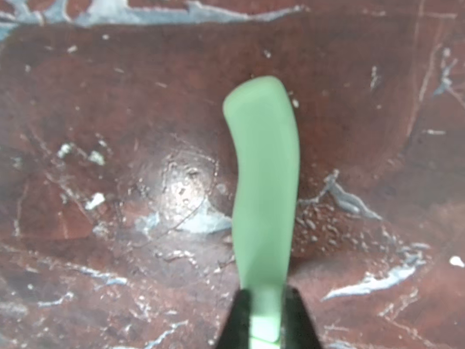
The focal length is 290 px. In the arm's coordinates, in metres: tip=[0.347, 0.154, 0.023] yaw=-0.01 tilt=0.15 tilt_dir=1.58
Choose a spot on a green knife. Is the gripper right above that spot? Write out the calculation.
Green knife: at (264, 174)
Spot straight below the gripper: (268, 293)
Offset right in the picture: about -0.002 m
Offset up in the picture: about 0.040 m
Picture right, in the arm's axes = (cos(yaw), sin(yaw)) = (cos(-0.01), sin(-0.01)) = (1.000, -0.010)
Picture up, in the arm's axes = (-sin(yaw), cos(yaw)) = (0.010, 1.000)
Move = offset right * picture right + offset up * picture up = -0.002 * (1.000, -0.010) + 0.040 * (0.010, 1.000) = (-0.002, 0.040) m
Target = tip + move = (0.347, 0.154) + (-0.002, 0.040) = (0.345, 0.194) m
Distance to move = sqrt((-0.002)^2 + 0.040^2) = 0.040 m
Lined up (within 0.02 m)? 0.040 >= 0.02, so no
